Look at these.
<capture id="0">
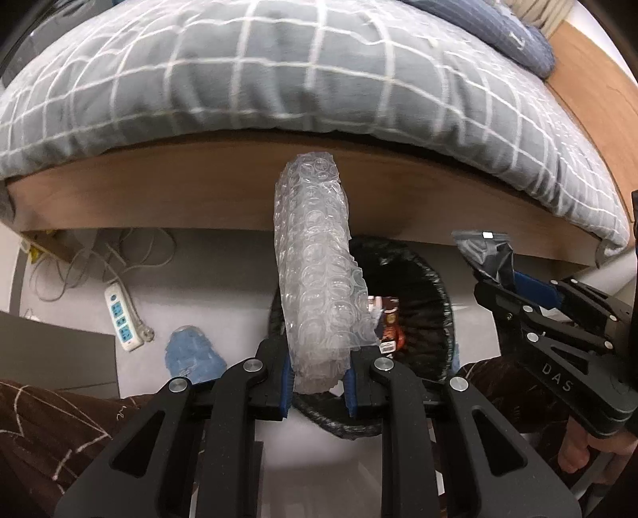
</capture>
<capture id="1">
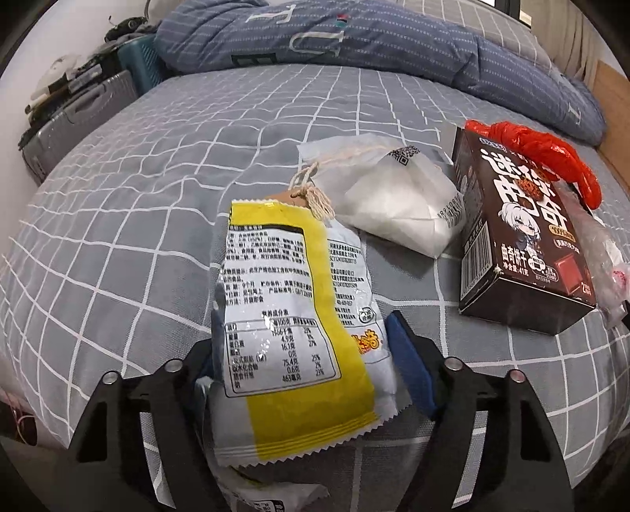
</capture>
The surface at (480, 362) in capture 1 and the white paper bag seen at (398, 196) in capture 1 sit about 10.2cm from each other.
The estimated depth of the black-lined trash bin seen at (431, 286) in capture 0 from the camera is 36.0cm.
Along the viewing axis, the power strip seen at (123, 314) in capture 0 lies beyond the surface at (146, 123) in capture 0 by 32.7cm.
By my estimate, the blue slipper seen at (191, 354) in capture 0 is 44.8cm from the camera.
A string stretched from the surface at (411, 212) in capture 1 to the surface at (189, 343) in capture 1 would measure 13.0cm.
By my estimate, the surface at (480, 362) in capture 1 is 9.7cm from the camera.
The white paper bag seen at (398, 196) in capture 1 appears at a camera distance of 12.5cm.
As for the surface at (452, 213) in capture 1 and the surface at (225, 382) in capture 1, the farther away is the surface at (452, 213) in capture 1.
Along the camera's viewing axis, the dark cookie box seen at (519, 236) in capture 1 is 9.0cm out.
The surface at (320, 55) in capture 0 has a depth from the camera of 11.1cm.
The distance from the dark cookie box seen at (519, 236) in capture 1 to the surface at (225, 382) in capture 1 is 14.7cm.
